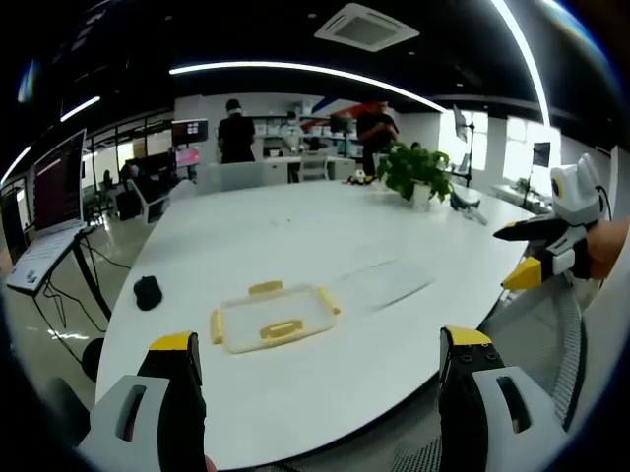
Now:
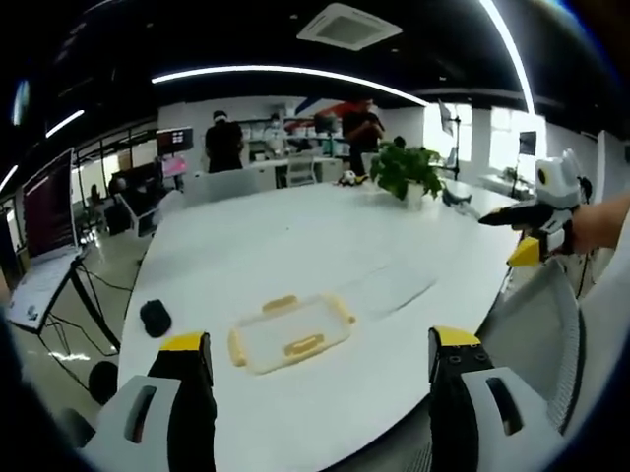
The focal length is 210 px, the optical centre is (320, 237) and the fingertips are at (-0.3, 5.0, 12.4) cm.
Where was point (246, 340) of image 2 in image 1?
[226, 320]
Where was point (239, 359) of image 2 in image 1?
[217, 337]
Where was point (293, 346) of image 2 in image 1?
[270, 329]
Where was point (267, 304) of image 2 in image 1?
[252, 287]
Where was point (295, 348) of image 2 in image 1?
[272, 331]
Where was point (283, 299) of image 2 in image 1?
[268, 284]
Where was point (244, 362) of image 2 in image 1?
[221, 340]
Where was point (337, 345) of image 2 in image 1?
[319, 334]
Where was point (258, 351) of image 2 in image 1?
[236, 331]
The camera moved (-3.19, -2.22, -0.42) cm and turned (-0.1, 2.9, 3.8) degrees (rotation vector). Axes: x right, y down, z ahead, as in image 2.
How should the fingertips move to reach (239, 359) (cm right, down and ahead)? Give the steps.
Match in image 1: (217, 337)
Lens distortion: too large to triangulate
Estimated depth ≈ 25.2 cm
Right of the camera ≈ -11.8 cm
Down from the camera ≈ 17.9 cm
Offset = (right, down, depth) - fingertips = (-11.8, 17.9, 25.2) - (-0.3, 5.0, 12.4) = (-11.5, 12.9, 12.8) cm
If I closed now, would that point be between the fingertips? no
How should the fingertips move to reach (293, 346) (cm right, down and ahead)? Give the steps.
Match in image 1: (270, 329)
Lens distortion: small
Corrected for the turn = (270, 329) rotated by (0.1, -2.9, -3.8) degrees = (265, 333)
Disparity in x = 265 - 293 = -28 px
Pixels from centre = 265 - 320 = -55 px
Depth = (focal length · move right - pixels from centre · move ahead) / disparity = (210 · (-3.19) - (-55) · (-0.42)) / (-28) = (-669.9 - 23.1) / (-28) = -693 / (-28) = 24.8 cm
Right of the camera ≈ -3.5 cm
Down from the camera ≈ 14.5 cm
Offset = (right, down, depth) - fingertips = (-3.5, 14.5, 24.8) - (-0.3, 5.0, 12.4) = (-3.2, 9.5, 12.4) cm
If I closed now, would that point be between the fingertips? no
